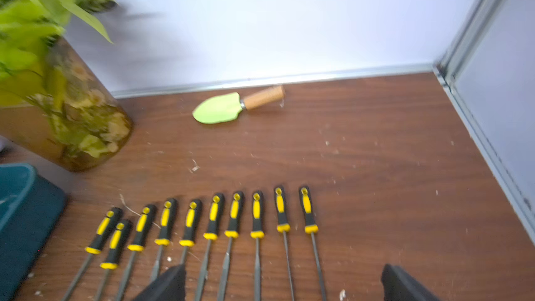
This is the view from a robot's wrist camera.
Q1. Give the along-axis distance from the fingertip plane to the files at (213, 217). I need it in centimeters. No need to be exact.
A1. About 17 centimeters.

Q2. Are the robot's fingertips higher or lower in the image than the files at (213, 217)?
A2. In the image, the robot's fingertips appear lower than the files at (213, 217).

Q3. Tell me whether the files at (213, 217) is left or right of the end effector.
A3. Hmm, left.

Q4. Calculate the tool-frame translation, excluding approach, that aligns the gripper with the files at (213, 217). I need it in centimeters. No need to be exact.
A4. Shift 9 centimeters left and 12 centimeters down.

